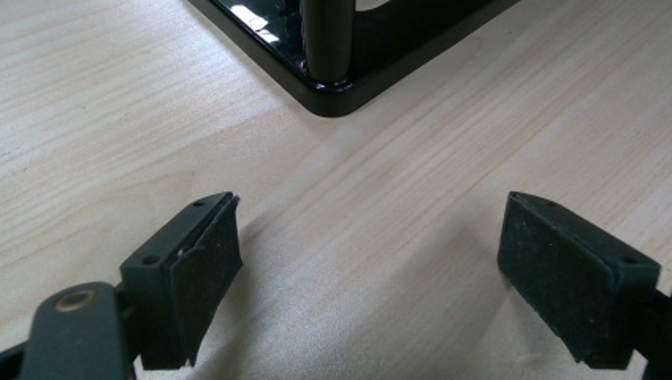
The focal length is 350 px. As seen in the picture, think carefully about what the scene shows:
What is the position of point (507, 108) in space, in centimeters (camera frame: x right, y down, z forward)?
(6.7, -3.2, 13.3)

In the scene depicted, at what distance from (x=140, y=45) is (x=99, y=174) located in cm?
6.6

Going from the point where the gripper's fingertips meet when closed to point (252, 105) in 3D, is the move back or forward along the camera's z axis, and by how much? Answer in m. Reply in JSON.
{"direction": "forward", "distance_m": 0.019}

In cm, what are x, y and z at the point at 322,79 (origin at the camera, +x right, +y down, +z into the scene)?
(-0.5, -3.9, 12.0)

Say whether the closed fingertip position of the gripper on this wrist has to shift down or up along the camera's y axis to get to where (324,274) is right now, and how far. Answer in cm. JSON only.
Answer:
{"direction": "down", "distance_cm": 1.8}

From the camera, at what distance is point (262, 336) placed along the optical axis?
0.094 meters

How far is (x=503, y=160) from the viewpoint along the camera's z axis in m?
0.121

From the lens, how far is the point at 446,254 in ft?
0.344

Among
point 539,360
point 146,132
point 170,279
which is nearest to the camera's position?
point 170,279

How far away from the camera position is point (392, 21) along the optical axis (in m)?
0.137

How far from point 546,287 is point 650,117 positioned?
0.349 ft

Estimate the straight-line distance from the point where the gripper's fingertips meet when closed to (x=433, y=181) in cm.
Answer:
2.6

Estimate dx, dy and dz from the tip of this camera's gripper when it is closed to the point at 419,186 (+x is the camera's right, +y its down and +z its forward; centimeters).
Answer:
(1.8, -0.9, 0.3)

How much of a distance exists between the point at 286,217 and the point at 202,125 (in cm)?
5.0

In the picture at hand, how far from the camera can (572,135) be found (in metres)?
0.127

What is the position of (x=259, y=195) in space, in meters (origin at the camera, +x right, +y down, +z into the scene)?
(-0.026, 0.002, 0.114)

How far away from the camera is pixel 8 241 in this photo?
10.6cm

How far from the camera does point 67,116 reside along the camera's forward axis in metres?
0.129

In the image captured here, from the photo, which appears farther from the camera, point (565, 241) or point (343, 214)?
point (343, 214)

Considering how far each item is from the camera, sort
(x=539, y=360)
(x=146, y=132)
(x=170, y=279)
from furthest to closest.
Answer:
(x=146, y=132)
(x=539, y=360)
(x=170, y=279)

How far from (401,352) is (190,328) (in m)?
0.055

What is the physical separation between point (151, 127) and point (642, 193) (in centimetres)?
17.4

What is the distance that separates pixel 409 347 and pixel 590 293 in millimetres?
47

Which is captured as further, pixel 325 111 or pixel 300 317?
pixel 325 111

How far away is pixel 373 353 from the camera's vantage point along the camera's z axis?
0.092 m

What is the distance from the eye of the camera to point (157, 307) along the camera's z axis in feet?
0.201

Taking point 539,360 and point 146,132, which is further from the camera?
point 146,132
